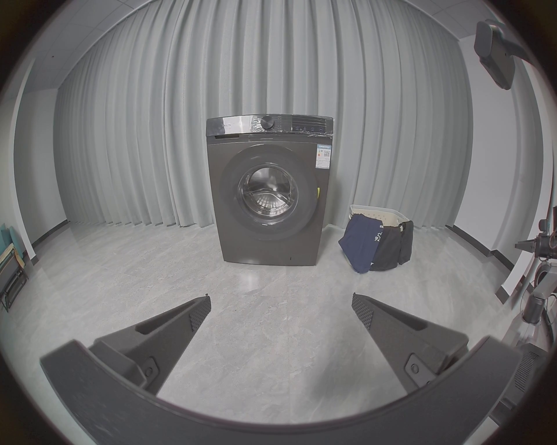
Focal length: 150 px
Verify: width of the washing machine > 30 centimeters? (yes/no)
yes

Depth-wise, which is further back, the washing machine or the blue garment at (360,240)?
The blue garment is more distant.

